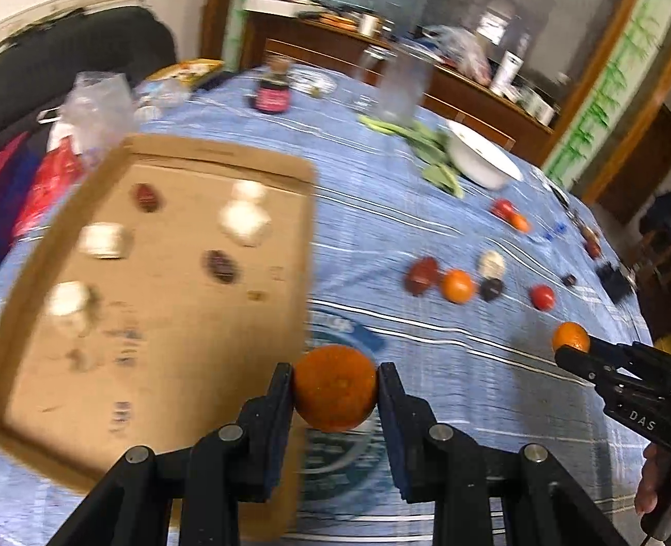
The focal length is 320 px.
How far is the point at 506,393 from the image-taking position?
236 mm

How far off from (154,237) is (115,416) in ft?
0.477

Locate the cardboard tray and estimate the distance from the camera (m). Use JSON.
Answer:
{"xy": [286, 168], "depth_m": 0.298}

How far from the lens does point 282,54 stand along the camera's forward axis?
0.994m

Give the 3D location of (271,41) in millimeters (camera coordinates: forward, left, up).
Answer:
(976, 245, 900)

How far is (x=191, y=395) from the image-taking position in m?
0.168

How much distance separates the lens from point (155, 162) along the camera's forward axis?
0.280m

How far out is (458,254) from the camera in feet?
1.082

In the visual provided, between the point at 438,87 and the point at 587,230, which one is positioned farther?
the point at 438,87

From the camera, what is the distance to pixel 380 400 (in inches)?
3.91

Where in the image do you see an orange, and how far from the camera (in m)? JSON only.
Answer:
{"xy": [336, 388], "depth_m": 0.102}

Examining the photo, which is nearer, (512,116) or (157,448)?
(157,448)

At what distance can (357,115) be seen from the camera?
500 millimetres

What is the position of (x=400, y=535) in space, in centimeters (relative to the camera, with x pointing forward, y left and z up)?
(14.6, -4.1, -16.3)

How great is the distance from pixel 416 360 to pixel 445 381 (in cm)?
2.9

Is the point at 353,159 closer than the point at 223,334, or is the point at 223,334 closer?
the point at 223,334

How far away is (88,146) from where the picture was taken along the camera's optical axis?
0.529 metres

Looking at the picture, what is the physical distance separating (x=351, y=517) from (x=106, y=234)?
0.253m

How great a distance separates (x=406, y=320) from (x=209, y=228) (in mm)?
183
